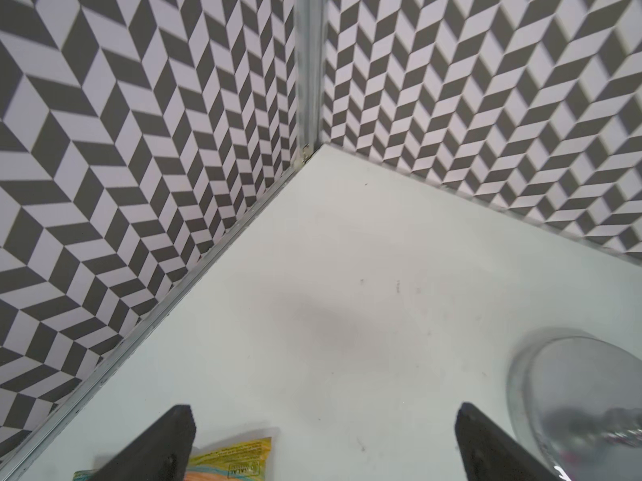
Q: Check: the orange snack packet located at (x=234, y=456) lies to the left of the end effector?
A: yes
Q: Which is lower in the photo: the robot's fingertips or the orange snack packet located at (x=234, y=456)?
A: the orange snack packet located at (x=234, y=456)
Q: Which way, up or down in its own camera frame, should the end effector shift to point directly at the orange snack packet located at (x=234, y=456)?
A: down
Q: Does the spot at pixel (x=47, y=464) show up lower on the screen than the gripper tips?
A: yes
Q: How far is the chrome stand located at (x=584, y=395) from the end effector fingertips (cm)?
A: around 29 centimeters
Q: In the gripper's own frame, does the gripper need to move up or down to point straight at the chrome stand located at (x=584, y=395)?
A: down
